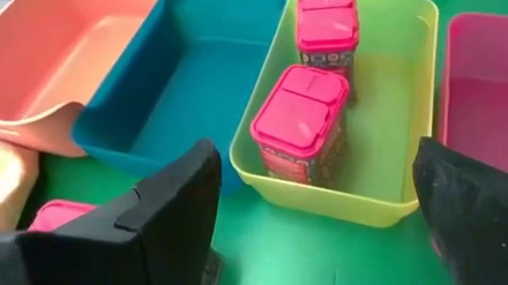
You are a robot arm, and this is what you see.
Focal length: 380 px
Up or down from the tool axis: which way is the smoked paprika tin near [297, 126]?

down

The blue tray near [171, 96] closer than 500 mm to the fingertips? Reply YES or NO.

YES

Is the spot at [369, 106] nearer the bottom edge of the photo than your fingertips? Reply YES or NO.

NO

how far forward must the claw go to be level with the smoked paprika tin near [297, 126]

0.119 m

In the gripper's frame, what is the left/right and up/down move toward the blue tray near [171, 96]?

0.122 m to the left, then 0.075 m down

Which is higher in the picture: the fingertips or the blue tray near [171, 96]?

the blue tray near [171, 96]

